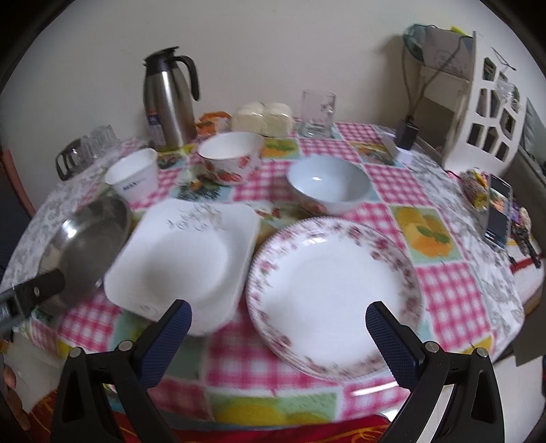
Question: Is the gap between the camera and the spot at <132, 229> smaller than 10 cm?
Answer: No

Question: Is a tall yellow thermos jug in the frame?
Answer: No

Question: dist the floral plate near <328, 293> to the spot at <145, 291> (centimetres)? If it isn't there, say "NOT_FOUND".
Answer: About 20.1 cm.

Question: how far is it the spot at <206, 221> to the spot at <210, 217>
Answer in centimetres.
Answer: About 0.8 cm, straight-line.

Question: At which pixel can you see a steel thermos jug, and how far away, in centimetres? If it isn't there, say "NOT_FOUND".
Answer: <167, 99>, 35.5 cm

